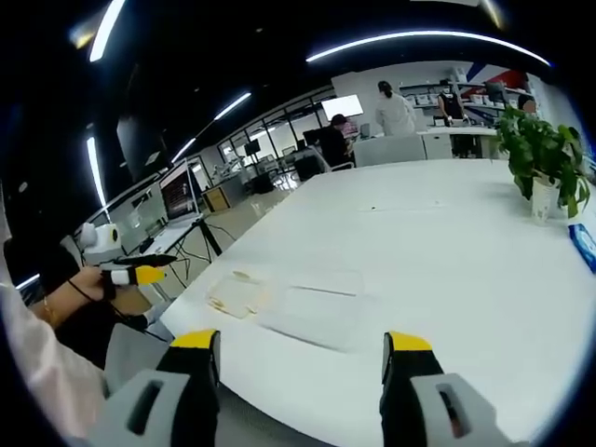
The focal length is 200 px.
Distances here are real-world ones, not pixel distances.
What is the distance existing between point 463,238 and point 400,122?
84.62 inches

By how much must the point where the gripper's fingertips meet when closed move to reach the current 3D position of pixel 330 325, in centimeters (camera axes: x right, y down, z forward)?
(3.8, 8.6, 16.8)

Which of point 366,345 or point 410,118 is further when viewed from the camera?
point 410,118

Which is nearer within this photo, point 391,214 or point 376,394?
point 376,394

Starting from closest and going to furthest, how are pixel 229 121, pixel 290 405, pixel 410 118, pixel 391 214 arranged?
pixel 290 405, pixel 391 214, pixel 410 118, pixel 229 121

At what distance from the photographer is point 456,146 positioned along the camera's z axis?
2353 mm

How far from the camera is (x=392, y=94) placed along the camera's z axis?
1.650 m

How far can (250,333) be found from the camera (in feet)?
1.087

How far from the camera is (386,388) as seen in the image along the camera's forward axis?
6.3cm

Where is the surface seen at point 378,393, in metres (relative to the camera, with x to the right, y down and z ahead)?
(0.098, 0.192, 0.171)

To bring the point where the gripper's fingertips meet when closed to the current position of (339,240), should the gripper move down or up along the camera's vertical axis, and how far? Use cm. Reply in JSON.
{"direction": "up", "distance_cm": 5.0}

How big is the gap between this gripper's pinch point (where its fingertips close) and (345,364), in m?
0.163

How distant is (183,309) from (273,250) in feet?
1.066

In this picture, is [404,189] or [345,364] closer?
[345,364]

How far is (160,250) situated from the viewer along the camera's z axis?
57.3cm

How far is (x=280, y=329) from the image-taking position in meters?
0.322

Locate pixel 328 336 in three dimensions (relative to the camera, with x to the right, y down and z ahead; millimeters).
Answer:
(45, 154, 278)

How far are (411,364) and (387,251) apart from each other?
0.362 meters

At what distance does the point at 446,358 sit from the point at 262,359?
280 mm

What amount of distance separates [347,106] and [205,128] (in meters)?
3.841

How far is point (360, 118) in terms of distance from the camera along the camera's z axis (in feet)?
13.278

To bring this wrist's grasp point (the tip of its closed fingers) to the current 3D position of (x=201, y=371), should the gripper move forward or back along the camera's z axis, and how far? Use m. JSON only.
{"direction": "back", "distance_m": 0.066}

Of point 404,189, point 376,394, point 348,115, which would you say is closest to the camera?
point 376,394

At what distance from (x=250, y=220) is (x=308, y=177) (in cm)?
176.2

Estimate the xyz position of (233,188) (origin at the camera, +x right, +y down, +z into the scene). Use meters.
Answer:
(-1.681, -1.272, 4.647)

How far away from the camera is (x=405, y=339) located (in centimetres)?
8.6

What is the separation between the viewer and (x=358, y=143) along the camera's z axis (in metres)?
1.067
